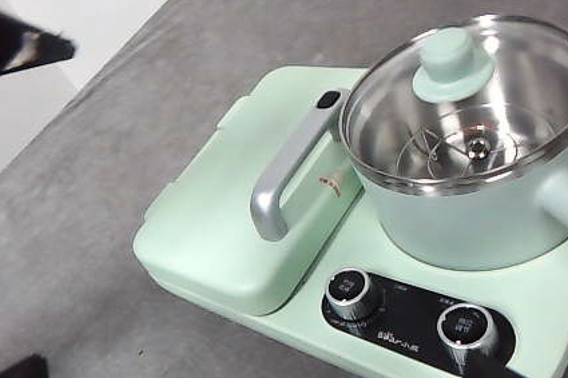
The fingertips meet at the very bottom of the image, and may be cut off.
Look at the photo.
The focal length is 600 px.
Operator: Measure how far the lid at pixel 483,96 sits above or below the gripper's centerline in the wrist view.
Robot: Looks like 1.1 centimetres up.
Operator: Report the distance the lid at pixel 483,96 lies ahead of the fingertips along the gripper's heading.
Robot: 28.1 centimetres ahead.
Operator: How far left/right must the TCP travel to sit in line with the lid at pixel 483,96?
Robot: That's 14.3 centimetres right.
